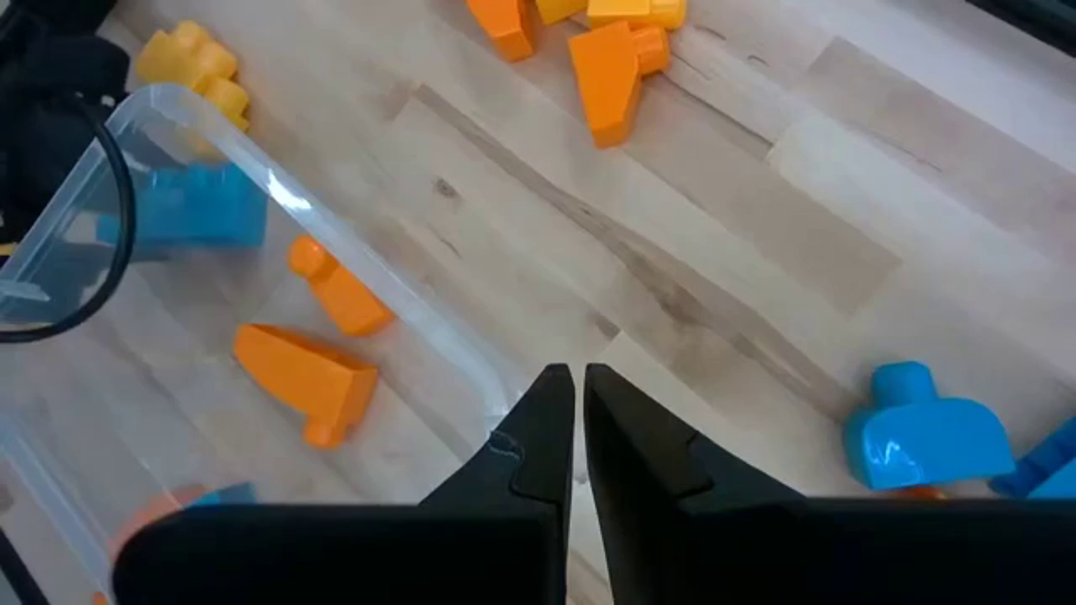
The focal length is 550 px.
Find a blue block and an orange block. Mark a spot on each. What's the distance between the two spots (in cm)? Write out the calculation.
Blue block: at (925, 439), depth ~ 26.4 cm
Orange block: at (323, 384), depth ~ 34.4 cm
Offset across the image ~ 32.5 cm
Depth offset = 34.4 - 26.4 = 8.0 cm
Total distance = sqrt(offset across the image**2 + depth offset**2) = sqrt(32.5**2 + 8.0**2) = 33.5 cm
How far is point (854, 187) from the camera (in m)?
0.314
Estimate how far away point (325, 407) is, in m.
0.343
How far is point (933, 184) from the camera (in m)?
0.304
